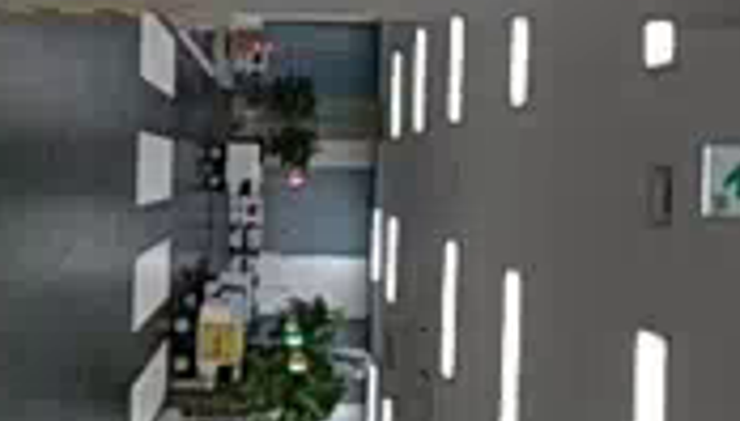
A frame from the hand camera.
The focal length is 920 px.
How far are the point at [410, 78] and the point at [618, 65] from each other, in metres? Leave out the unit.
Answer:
5.293
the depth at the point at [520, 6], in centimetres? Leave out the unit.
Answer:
267.4
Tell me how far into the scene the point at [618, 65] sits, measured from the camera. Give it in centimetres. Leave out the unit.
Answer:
473.6
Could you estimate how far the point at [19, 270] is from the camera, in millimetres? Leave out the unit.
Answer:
3675
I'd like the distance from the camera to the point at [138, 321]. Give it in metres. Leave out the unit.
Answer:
6.756
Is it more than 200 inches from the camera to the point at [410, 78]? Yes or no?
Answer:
yes
